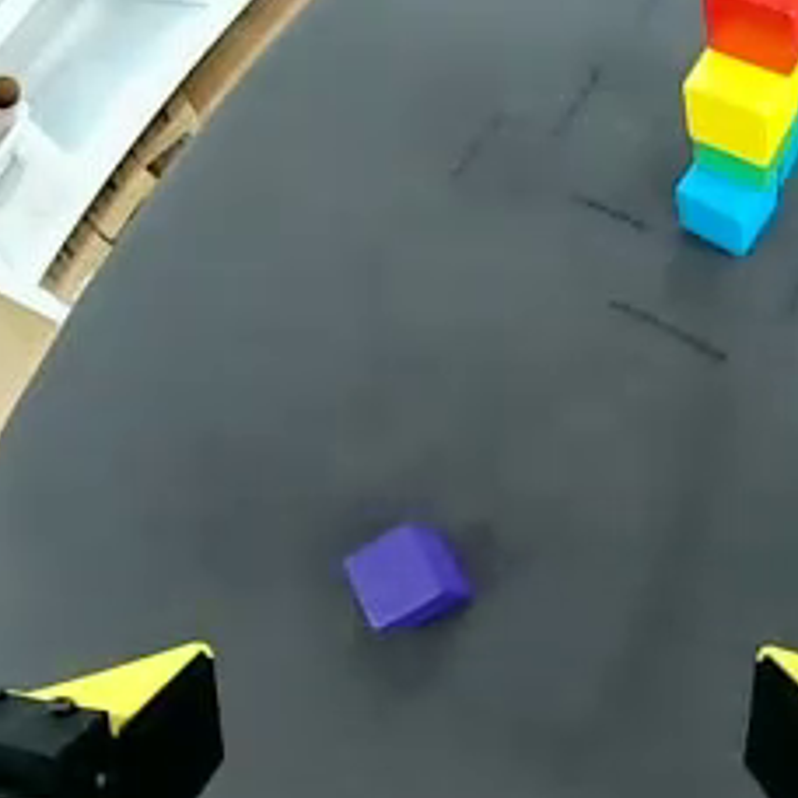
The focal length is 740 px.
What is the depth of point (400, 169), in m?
0.350
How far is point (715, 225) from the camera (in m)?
0.273
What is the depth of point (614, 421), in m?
0.280
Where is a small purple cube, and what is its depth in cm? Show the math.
Location: (404, 575)
Opposite edges: (384, 536), (427, 621)
Span in pixels = sqrt((427 - 384)^2 + (621 - 536)^2) = 95 px
True span: about 3.4 cm
Distance from the camera = focal length * true span / span in pixels = 740 * 3.4 / 95 = 26.5 cm
